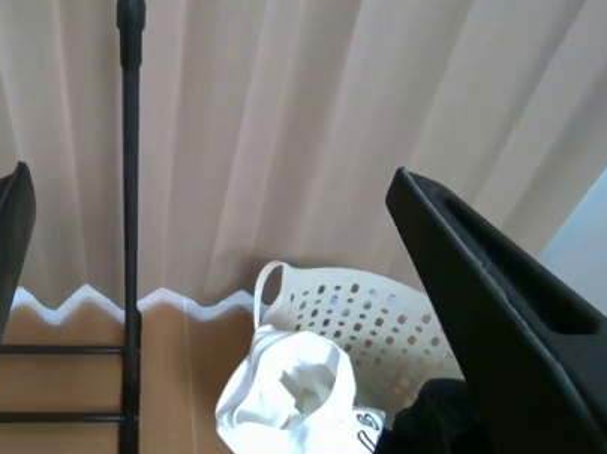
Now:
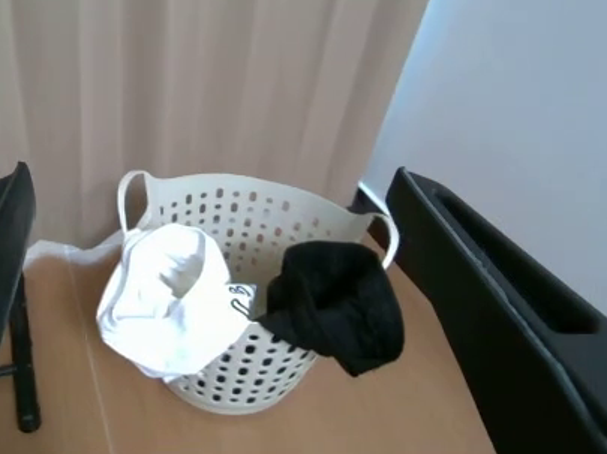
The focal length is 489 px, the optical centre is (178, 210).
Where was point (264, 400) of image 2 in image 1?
out of view
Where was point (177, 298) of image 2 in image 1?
[300, 413]
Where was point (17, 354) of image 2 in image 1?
[126, 403]
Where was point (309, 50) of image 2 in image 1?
[480, 150]
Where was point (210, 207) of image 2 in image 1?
[342, 300]
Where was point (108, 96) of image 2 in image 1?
[256, 171]
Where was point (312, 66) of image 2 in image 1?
[480, 167]
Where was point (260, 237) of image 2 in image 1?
[389, 339]
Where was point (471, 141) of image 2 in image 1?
out of view
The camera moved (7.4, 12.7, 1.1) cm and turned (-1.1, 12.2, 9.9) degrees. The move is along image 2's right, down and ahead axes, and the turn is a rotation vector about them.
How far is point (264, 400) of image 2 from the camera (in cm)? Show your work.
Match in image 1: out of view, so can't triangulate
Estimated depth ≈ 88.5 cm
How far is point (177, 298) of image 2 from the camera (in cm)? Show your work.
Match in image 1: (300, 413)
Lens distortion: small
Corrected for the turn = (300, 413) rotated by (1.1, -12.2, -9.9) degrees = (224, 381)
Parallax in y = 381 - 298 = 83 px
Pixels from centre = 381 - 210 = 171 px
Depth = (focal length * move down - pixels from centre * move ahead) / parallax = (489 * 12.7 - 171 * 1.1) / 83 = (6210.3 - 188.1) / 83 = 6022.2 / 83 = 72.6 cm
